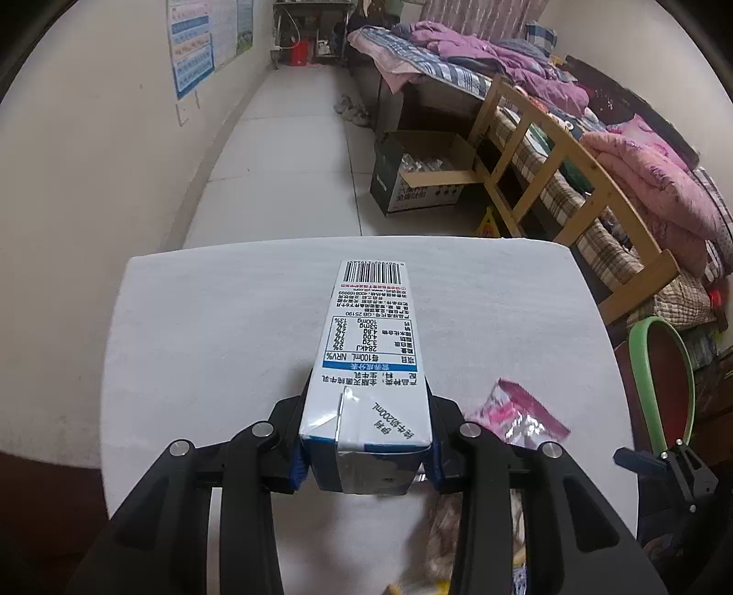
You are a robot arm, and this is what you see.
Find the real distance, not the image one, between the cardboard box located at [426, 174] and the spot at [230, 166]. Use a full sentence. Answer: The cardboard box located at [426, 174] and the spot at [230, 166] sit about 0.809 m from each other.
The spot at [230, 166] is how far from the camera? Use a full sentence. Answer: The z-distance from the camera to the spot at [230, 166] is 0.980 m.
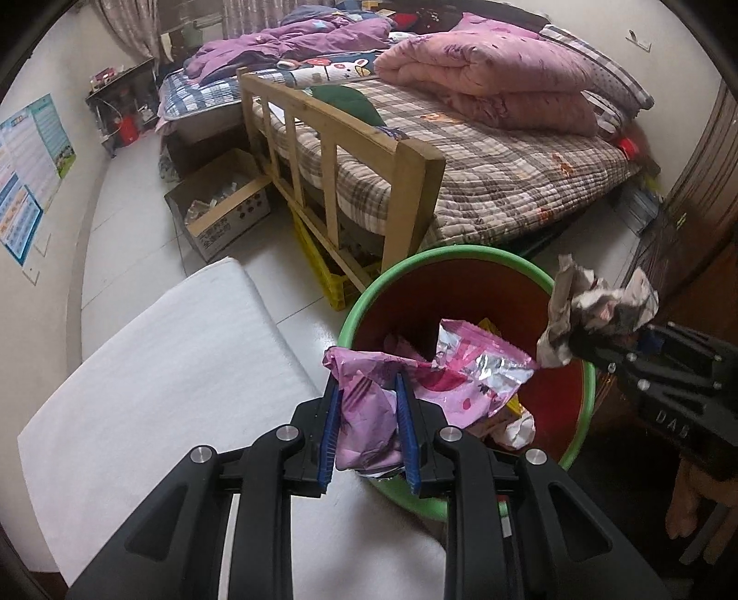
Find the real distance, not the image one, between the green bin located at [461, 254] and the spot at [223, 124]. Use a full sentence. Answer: The green bin located at [461, 254] and the spot at [223, 124] sit about 0.894 m from each other.
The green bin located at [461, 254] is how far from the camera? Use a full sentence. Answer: The z-distance from the camera to the green bin located at [461, 254] is 0.265 m.
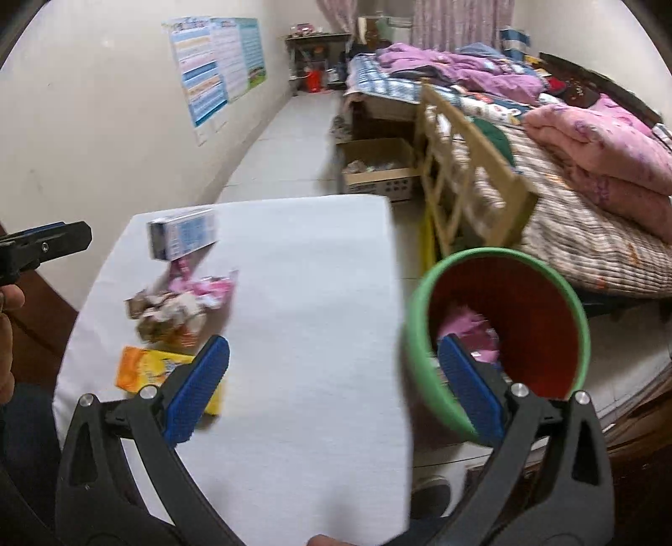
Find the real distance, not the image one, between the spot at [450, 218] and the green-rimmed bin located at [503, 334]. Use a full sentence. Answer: The spot at [450, 218] and the green-rimmed bin located at [503, 334] sit about 0.366 m from each other.
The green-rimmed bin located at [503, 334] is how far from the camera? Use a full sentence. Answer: The z-distance from the camera to the green-rimmed bin located at [503, 334] is 0.356 m.
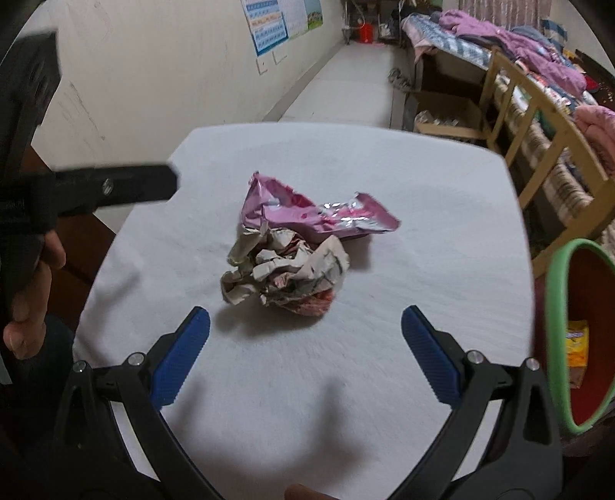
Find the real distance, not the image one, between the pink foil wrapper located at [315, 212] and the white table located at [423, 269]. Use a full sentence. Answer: The pink foil wrapper located at [315, 212] and the white table located at [423, 269] sit about 0.110 m from each other.
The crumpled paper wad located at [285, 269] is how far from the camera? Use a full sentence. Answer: The z-distance from the camera to the crumpled paper wad located at [285, 269] is 0.151 m.
